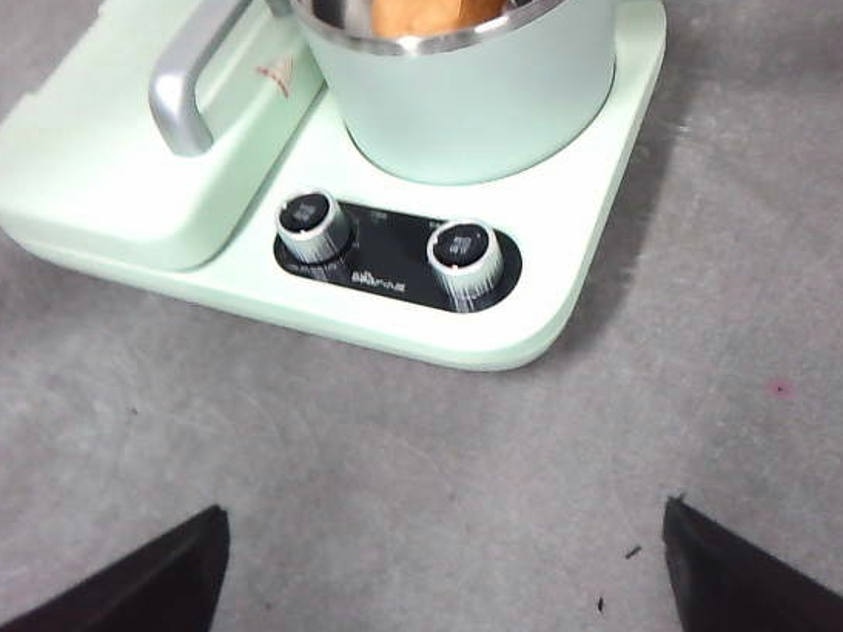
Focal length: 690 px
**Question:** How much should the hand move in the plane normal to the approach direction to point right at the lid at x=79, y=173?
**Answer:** The alignment correction needed for the lid at x=79, y=173 in the gripper's own frame is 19.8 cm left and 3.0 cm up.

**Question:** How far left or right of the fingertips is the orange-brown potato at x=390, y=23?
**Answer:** Measured left/right from the fingertips, the orange-brown potato at x=390, y=23 sits 2.5 cm left.

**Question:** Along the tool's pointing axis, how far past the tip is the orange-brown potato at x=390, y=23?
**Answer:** Projected onto the approach axis, the distance from the fingertips to the orange-brown potato at x=390, y=23 comes to 24.5 cm.

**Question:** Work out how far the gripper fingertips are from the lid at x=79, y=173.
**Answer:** Right now, the lid at x=79, y=173 is 34.8 cm from the gripper tips.

